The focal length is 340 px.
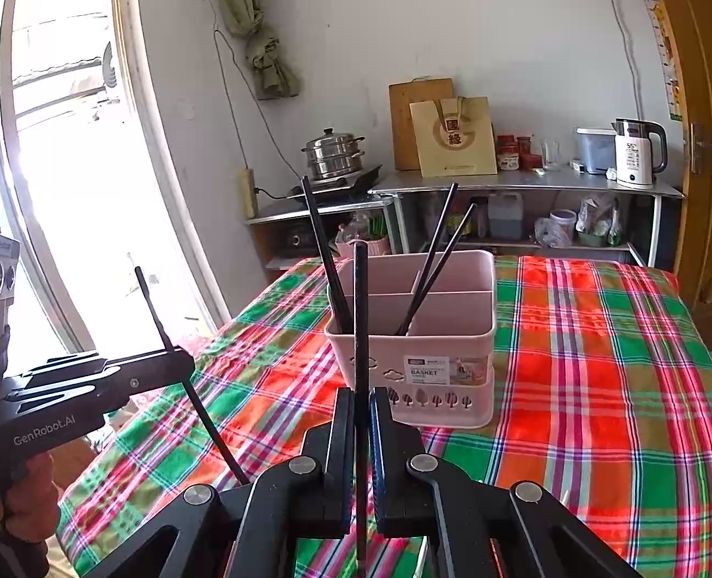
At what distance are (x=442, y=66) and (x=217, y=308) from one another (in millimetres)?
1569

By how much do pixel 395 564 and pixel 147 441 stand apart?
13.79 inches

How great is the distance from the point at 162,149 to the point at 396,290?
1316 mm

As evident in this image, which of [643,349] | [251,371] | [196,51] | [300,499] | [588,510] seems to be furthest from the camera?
[196,51]

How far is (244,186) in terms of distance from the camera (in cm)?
147.7

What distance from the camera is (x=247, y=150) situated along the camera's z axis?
1.490m

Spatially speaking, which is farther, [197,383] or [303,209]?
[303,209]

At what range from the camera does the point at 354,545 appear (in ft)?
0.684

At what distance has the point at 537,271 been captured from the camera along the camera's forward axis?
499 mm

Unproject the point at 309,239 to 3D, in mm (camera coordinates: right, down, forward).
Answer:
(-223, -242, 1604)

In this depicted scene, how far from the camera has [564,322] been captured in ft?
1.258

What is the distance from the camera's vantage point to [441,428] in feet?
0.981

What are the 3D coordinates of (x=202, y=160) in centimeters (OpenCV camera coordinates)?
(-67.0, -57.6, 128.8)

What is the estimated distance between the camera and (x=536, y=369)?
12.87 inches

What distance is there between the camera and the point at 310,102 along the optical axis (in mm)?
1601

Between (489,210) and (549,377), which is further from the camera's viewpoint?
(489,210)

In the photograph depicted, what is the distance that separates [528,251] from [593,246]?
1.022ft

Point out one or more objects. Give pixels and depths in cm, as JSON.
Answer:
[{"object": "pink plastic divided basket", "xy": [447, 384], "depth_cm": 27.6}]
